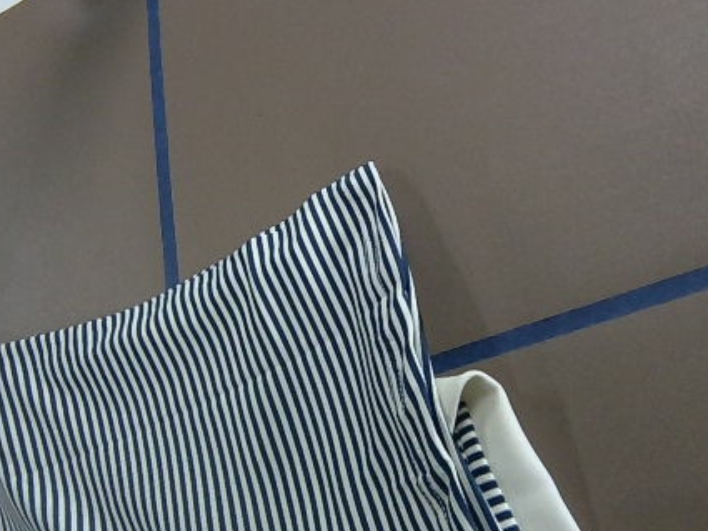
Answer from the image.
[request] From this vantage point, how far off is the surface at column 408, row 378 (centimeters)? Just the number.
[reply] 33.9
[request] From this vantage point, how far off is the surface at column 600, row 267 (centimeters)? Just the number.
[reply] 34.2
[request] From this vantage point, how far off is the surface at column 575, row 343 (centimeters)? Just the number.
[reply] 33.6
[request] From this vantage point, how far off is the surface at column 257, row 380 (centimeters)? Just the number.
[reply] 40.1
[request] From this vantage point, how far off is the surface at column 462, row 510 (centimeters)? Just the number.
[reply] 31.2
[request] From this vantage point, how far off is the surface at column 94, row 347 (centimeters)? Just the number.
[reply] 45.1
